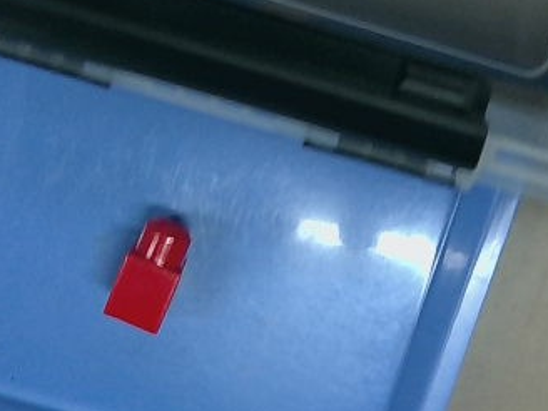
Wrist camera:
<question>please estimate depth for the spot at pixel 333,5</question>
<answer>404 mm</answer>
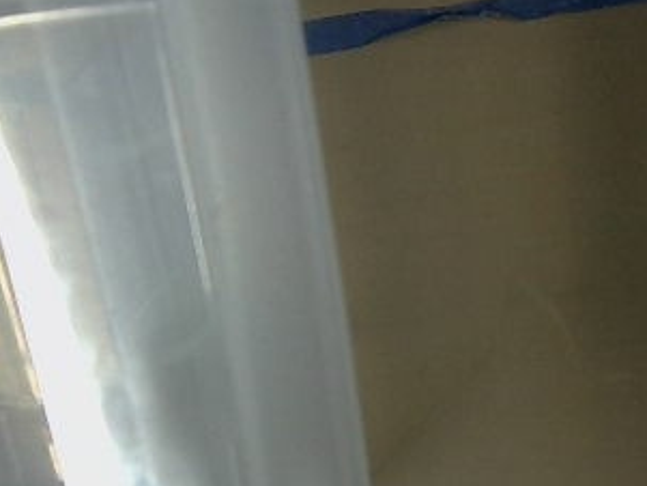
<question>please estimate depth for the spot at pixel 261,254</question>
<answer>308 mm</answer>
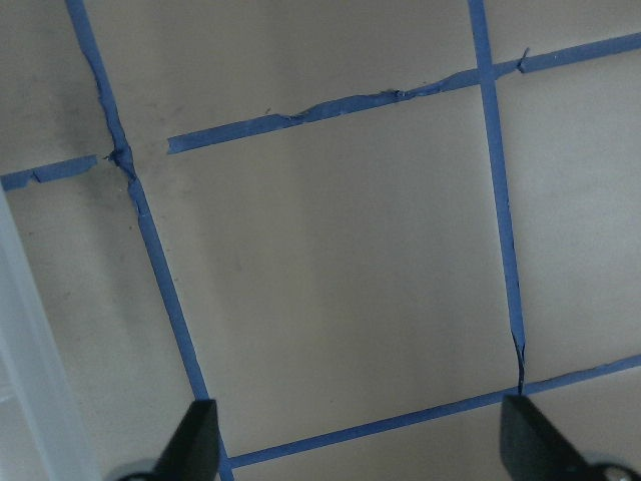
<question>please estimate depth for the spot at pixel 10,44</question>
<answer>272 mm</answer>
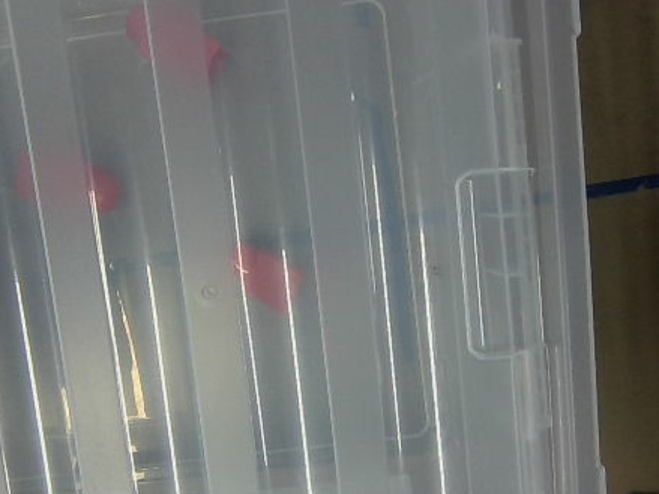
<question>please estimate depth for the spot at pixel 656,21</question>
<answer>460 mm</answer>
